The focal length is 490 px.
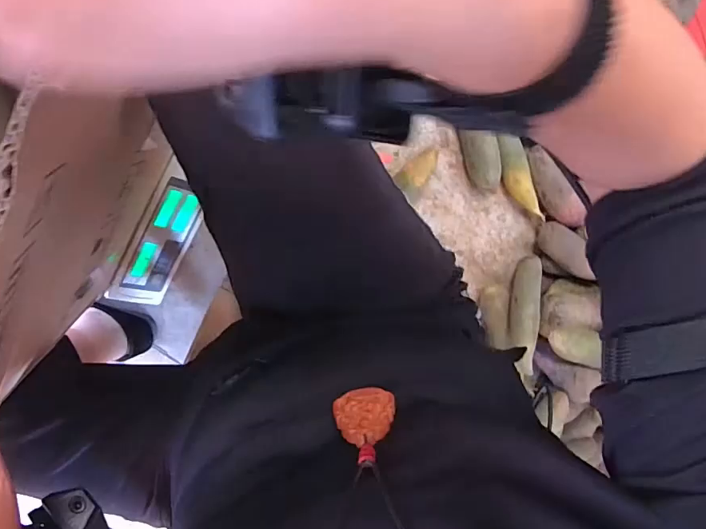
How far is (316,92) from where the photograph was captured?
13.2cm

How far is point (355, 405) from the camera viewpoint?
275 mm

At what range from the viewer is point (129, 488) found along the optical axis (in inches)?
15.68

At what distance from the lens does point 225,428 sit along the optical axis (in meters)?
0.327

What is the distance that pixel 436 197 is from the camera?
2.474 ft

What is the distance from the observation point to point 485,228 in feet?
2.593
